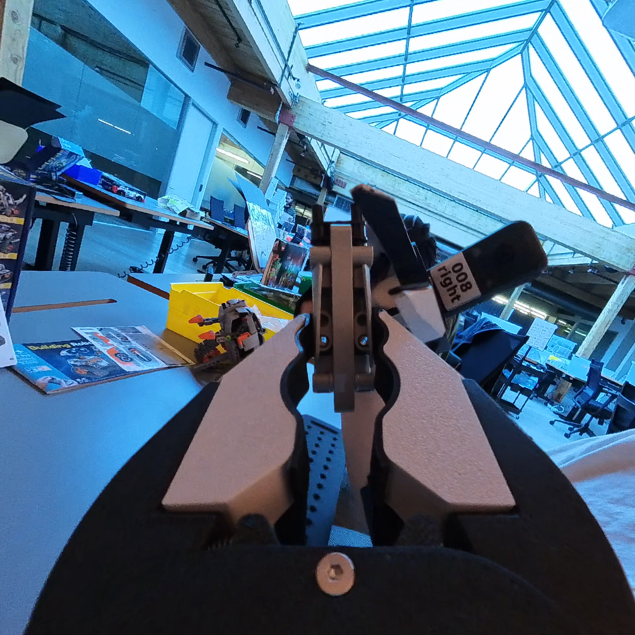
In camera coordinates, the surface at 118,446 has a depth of 39.1 centimeters.
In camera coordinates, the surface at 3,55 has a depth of 254.7 centimeters.
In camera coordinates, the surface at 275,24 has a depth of 524.2 centimeters.
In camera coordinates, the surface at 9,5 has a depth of 249.1 centimeters.
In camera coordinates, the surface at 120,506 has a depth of 6.4 centimeters.
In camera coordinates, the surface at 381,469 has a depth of 6.9 centimeters.
